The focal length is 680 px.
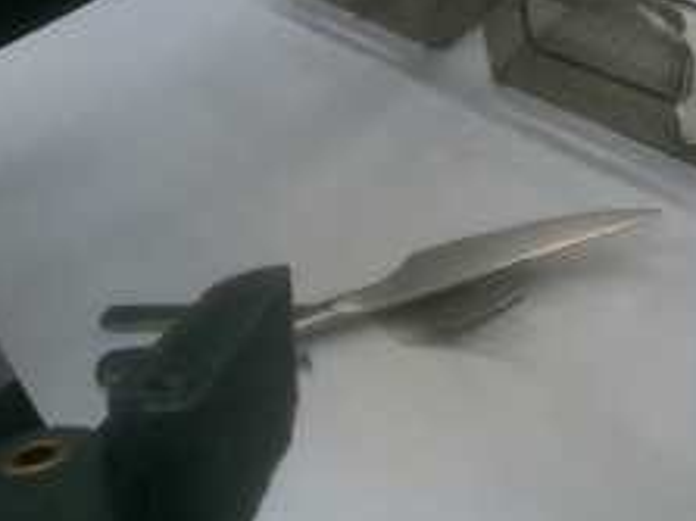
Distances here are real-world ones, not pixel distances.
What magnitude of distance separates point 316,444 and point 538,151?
16.4 cm

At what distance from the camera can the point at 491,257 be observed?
25.1 centimetres

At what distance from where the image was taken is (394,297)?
0.850 feet

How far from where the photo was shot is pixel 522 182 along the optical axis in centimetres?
29.6

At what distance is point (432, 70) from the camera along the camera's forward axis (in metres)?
0.370

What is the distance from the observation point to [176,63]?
44.6 centimetres

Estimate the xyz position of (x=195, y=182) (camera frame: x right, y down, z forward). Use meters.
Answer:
(-0.076, -0.040, 0.362)

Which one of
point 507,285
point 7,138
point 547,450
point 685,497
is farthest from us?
point 7,138

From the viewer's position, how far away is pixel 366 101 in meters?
0.368

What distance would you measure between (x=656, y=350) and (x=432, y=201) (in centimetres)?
12.1

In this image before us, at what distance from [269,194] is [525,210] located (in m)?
0.126

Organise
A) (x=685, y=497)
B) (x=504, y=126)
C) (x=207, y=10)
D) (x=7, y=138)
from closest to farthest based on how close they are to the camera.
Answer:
(x=685, y=497) → (x=504, y=126) → (x=7, y=138) → (x=207, y=10)

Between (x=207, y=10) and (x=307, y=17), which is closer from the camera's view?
(x=307, y=17)

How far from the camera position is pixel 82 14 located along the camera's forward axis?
1.718 ft

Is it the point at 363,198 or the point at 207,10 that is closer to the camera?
the point at 363,198

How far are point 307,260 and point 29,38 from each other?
0.337 metres

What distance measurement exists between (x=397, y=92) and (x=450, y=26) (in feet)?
0.165

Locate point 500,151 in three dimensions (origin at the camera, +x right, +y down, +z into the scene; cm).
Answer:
(7.3, -5.1, 31.3)

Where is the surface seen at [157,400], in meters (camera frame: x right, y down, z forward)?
(-0.018, 0.013, 0.068)

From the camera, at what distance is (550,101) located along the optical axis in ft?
1.047

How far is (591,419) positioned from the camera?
0.716 feet

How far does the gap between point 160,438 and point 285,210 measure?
0.266 metres
